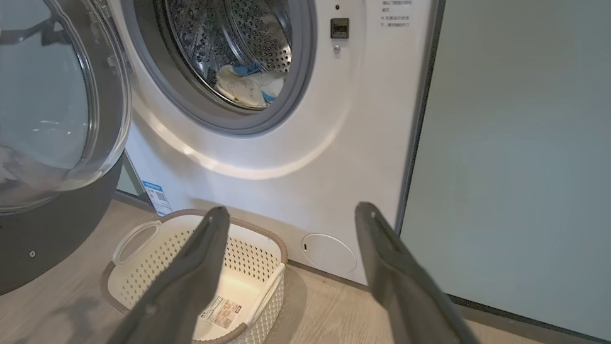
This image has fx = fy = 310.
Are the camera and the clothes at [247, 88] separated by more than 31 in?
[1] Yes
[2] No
2
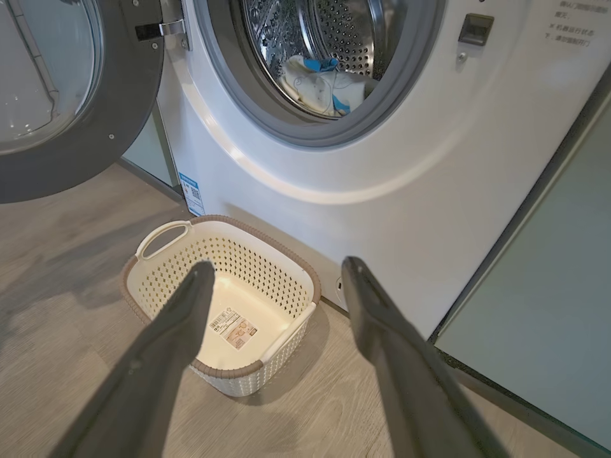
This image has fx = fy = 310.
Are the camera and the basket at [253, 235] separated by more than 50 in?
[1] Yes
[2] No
2
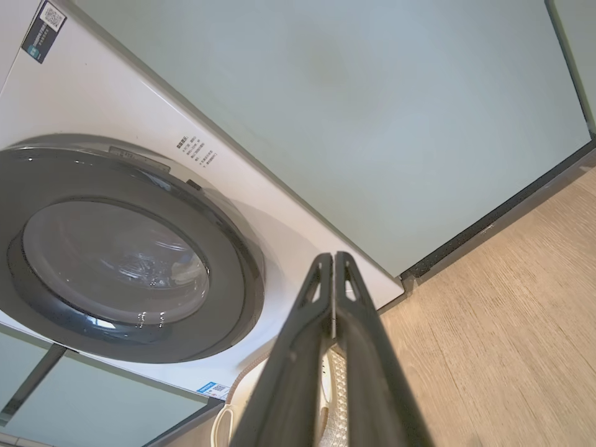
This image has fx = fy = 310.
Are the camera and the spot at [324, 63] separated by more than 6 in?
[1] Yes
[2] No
1
